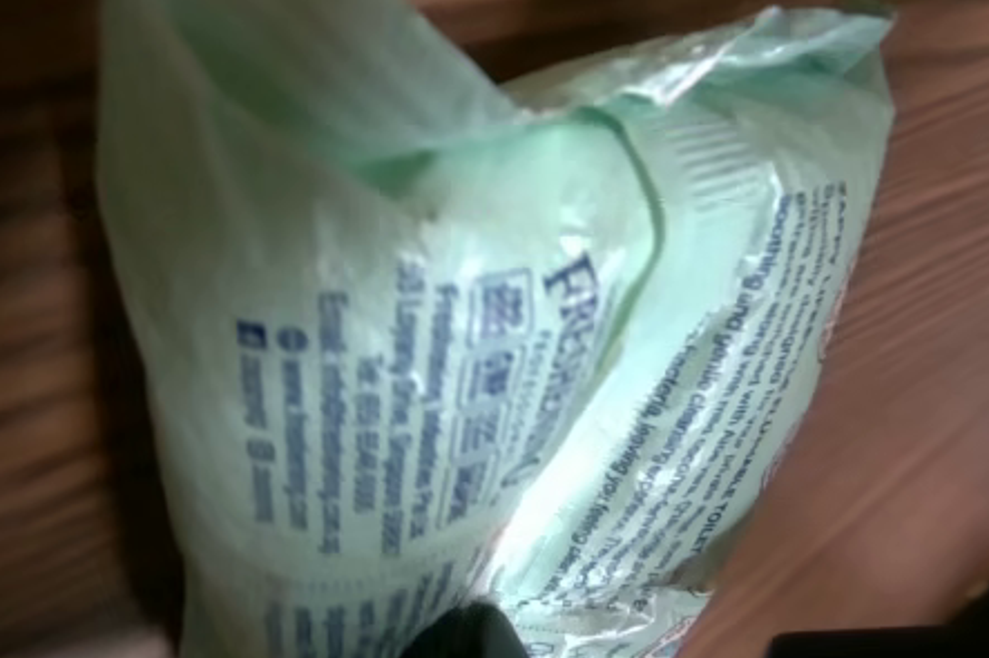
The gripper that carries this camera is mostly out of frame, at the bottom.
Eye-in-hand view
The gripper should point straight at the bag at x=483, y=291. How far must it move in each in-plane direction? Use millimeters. Right: 3 mm / up: 55 mm
